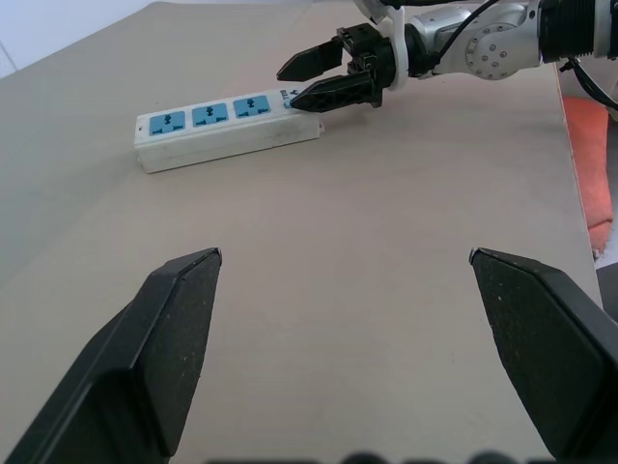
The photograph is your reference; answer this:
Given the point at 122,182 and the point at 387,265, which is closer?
the point at 387,265

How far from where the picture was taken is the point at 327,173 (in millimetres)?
345

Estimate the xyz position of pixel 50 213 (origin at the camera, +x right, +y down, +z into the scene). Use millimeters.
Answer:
(-239, -18, 349)

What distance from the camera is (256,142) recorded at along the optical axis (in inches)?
14.82

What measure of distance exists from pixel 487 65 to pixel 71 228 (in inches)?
15.93

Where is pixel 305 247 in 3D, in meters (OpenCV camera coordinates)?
(-0.002, 0.012, 0.283)

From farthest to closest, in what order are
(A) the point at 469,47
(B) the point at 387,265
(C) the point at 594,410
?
(A) the point at 469,47, (B) the point at 387,265, (C) the point at 594,410

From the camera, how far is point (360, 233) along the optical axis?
0.942 feet

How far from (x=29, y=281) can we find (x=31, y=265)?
0.062 feet

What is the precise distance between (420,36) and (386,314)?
0.271m

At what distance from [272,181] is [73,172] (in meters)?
0.219

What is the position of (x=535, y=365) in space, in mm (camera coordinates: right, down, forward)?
(45, 26, 74)

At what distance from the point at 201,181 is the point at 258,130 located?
7.3cm

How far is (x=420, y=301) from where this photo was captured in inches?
9.46

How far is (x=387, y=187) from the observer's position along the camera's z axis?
0.323m

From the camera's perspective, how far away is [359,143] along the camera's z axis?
37.3 centimetres

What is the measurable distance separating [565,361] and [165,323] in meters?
0.070

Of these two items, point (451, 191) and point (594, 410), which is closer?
point (594, 410)

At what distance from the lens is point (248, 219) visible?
1.026 feet

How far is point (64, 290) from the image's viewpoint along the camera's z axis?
0.911 ft

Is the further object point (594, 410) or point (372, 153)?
point (372, 153)

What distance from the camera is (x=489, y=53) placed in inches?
13.63

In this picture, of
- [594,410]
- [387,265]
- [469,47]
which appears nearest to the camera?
[594,410]
